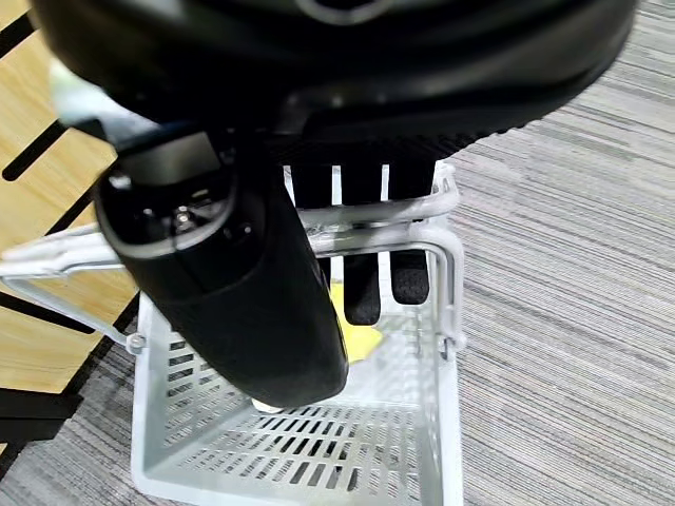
Answer this for the image: the spot at pixel column 283, row 326 closer to the camera than the spot at pixel column 662, row 80? (Y/N) Y.
So how far away from us is the spot at pixel column 277, row 370 in this picture? It's roughly 7.5 cm from the lens.
What's the depth of the spot at pixel column 624, row 288 in this frame? 62.9 cm or so.
